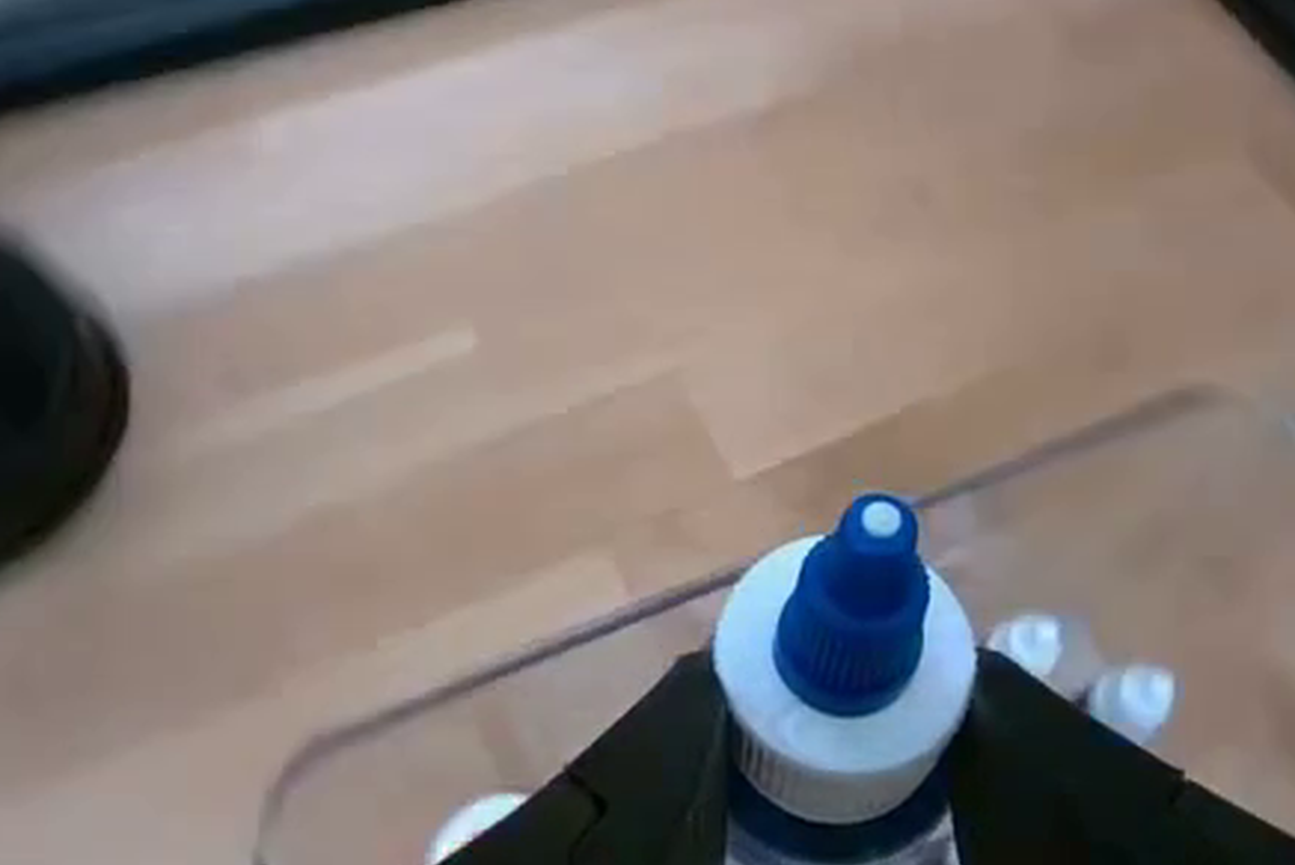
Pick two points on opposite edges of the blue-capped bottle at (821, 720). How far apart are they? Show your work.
True size ~ 2.1 cm
Endpoints: (738, 725), (963, 714)
Size in pixels = sqrt((963 - 738)**2 + (725 - 714)**2) = 225 px
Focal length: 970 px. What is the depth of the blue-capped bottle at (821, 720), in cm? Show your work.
Depth = focal length * true size / size in pixels = 970 * 2.1 / 225 = 9.1 cm
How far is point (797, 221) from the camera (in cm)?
36.4
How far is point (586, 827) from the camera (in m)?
0.066
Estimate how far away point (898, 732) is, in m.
0.091
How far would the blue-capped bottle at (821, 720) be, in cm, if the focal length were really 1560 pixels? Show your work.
Depth = focal length * true size / size in pixels = 1560 * 2.1 / 225 = 14.6 cm
